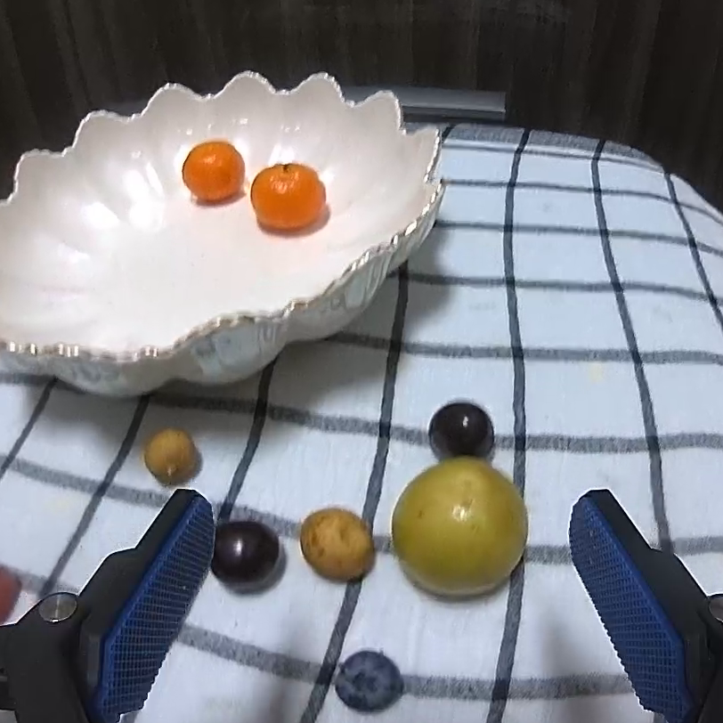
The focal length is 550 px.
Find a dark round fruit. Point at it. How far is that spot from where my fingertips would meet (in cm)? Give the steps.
Where the fingertips would meet: pixel (395, 495), depth ≈ 12.9 cm
Dark round fruit: pixel (461, 431), depth ≈ 21.5 cm
Ahead = object depth - fingertip depth = 21.5 - 12.9 = 8.6 cm
Right of the fingertips ≈ 2.7 cm
Down from the fingertips ≈ -0.2 cm
Distance = √(ahead² + right² + down²) = √(8.6² + 2.7² + (-0.2)²) = 9.0 cm
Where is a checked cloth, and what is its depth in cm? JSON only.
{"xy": [624, 338], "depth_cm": 27.1}
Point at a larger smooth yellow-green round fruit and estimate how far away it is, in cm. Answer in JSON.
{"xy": [461, 519], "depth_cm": 16.7}
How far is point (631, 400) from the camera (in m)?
0.243
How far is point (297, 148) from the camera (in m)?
0.369
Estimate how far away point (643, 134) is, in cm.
63.8
